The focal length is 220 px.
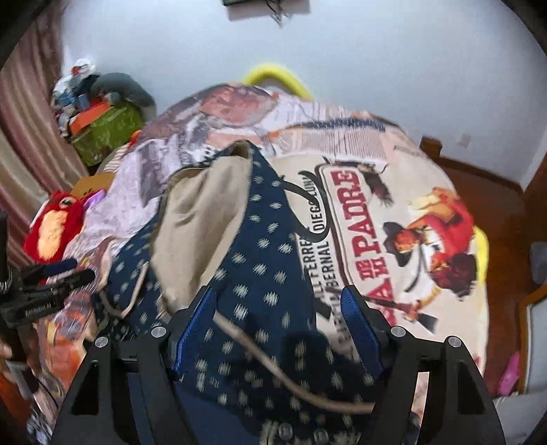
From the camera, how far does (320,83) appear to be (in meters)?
0.993

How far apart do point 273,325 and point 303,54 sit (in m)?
1.212

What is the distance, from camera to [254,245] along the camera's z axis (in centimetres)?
20.8

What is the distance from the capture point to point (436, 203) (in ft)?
0.794

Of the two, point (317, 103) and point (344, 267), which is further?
point (317, 103)

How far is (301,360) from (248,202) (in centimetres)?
16.9

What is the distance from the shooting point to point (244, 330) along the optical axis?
0.541 feet

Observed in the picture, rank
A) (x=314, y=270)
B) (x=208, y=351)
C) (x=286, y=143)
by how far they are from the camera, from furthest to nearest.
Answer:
1. (x=286, y=143)
2. (x=314, y=270)
3. (x=208, y=351)

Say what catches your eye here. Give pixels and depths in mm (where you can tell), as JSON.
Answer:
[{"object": "striped curtain", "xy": [27, 135]}, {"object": "green box", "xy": [104, 135], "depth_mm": 990}]

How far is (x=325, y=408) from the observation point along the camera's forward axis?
0.411 feet

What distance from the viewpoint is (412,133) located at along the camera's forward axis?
1057 millimetres

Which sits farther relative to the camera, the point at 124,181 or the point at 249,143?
the point at 124,181

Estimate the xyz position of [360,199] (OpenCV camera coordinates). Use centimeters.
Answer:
(11.3, -3.1, 26.1)

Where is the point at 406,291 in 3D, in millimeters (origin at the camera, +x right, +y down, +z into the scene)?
(151, 77, 200)

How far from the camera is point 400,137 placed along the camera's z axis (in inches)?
13.88

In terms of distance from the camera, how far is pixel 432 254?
209 mm

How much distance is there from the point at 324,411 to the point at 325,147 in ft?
1.207
